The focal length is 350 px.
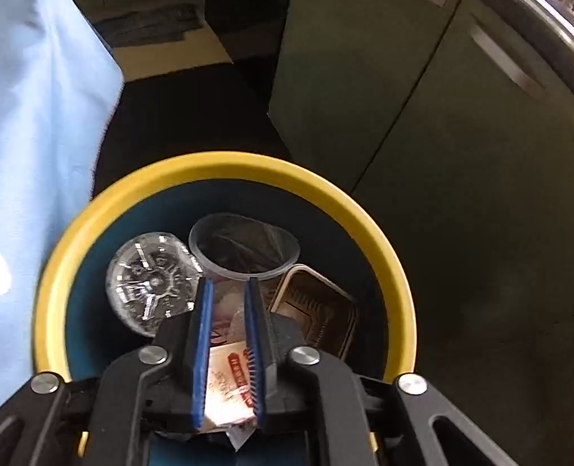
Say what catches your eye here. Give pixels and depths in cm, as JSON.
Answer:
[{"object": "floor", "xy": [208, 117], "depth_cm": 107.0}]

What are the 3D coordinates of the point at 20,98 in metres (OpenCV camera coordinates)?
(-0.176, -0.089, 0.168)

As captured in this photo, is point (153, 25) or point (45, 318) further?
point (153, 25)

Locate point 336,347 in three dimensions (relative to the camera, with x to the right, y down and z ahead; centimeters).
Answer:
(4.0, 8.8, 25.7)

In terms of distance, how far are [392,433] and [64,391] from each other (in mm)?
77

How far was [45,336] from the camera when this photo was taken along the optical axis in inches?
5.99

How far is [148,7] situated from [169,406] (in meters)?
1.737

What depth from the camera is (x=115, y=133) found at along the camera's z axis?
3.236 ft

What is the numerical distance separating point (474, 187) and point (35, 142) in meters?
0.521

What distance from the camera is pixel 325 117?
0.762 meters

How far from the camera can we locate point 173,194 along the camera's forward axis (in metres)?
0.229

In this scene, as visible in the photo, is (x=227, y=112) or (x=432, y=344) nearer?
(x=432, y=344)

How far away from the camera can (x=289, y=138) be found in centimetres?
97.2

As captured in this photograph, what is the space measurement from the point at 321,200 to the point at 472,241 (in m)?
0.365

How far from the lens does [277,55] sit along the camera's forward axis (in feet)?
2.772

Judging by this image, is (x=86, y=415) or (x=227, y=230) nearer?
(x=86, y=415)

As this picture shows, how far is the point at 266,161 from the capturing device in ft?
0.783

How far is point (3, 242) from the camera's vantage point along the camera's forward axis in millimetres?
137
